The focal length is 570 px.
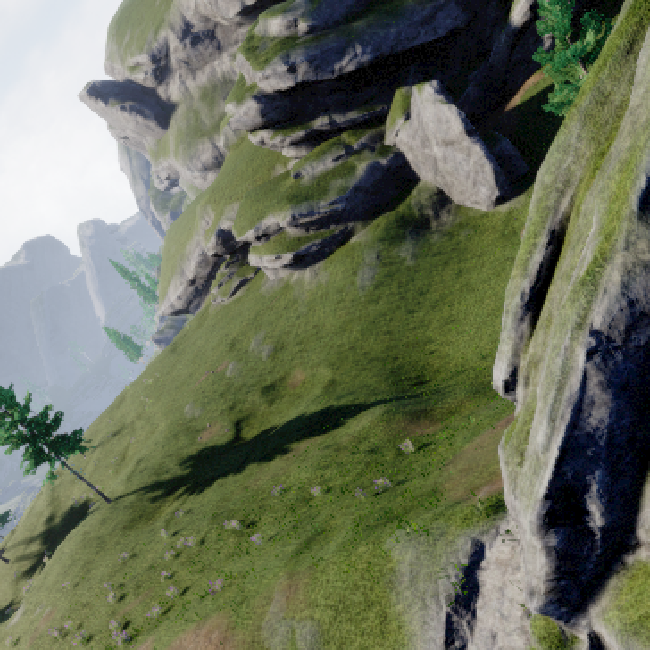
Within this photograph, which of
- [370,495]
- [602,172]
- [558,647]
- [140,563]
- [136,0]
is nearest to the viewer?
[602,172]

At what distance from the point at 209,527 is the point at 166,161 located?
62400mm

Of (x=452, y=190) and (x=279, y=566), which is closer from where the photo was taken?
(x=279, y=566)

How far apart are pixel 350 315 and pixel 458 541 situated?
89.4 feet

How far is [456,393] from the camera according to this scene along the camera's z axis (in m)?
29.8

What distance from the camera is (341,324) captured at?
41.6 m

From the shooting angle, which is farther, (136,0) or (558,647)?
(136,0)

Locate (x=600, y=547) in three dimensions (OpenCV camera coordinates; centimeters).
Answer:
(460, 384, 1011)

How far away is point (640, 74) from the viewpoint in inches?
380

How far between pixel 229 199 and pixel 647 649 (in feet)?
175

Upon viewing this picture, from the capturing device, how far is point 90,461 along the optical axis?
51.8m

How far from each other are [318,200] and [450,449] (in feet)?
92.4

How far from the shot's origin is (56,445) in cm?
3603

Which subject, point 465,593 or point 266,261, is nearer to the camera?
point 465,593

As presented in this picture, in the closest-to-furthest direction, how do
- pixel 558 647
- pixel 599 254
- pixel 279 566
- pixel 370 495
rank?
pixel 599 254 → pixel 558 647 → pixel 279 566 → pixel 370 495

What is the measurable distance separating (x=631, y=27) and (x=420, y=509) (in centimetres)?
1346

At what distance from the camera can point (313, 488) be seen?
26.7 metres

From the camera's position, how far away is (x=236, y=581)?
21.1m

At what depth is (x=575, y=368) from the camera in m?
9.48

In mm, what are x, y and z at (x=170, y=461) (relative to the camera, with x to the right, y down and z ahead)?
(-11290, 10011, 39473)

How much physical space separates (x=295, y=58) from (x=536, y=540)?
41727 millimetres

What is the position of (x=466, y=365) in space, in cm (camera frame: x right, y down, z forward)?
(738, 240, 3228)

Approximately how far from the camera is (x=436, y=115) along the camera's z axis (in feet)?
133
